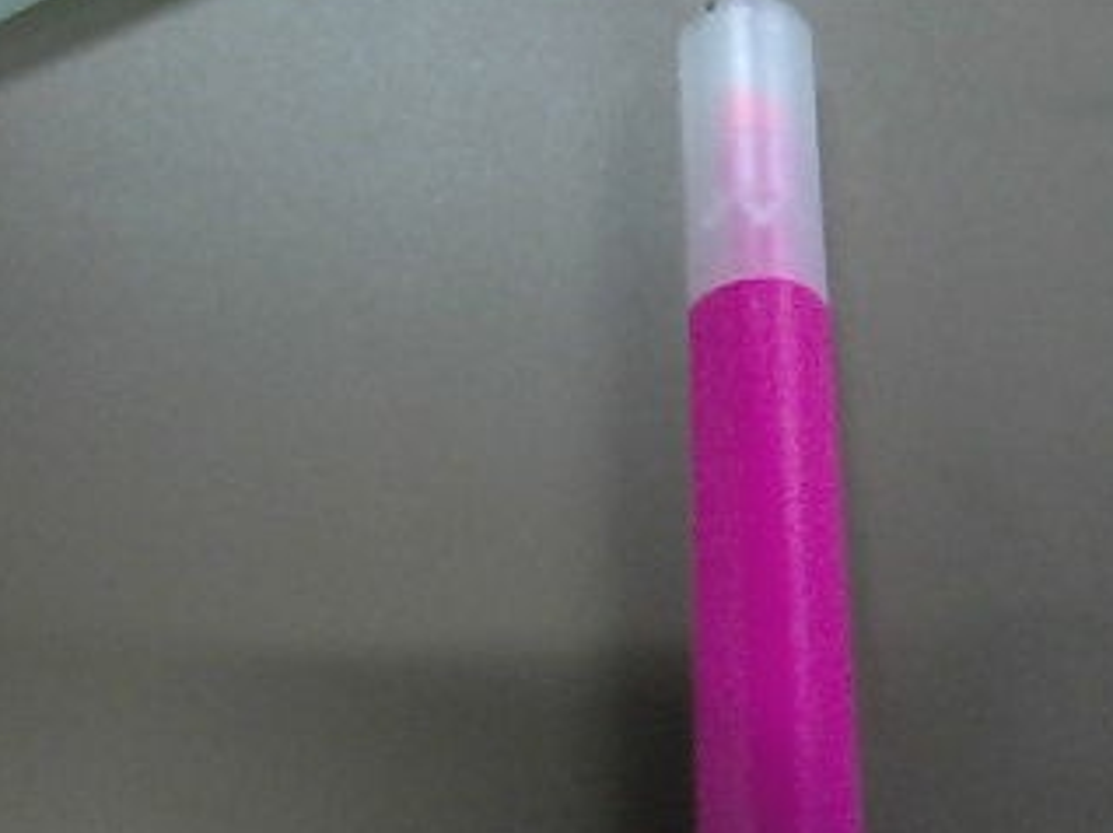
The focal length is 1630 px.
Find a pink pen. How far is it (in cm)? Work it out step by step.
Location: (775, 712)
Edge pixels: (693, 621), (847, 613)
Apparent size = √((847 − 693)² + (621 − 613)²) = 154 px
Real size ≈ 1.5 cm
Distance = focal length × real size ÷ apparent size = 1630 × 1.5 ÷ 154 = 15.9 cm
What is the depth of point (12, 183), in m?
0.194
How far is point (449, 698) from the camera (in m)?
0.170
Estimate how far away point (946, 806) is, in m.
0.164
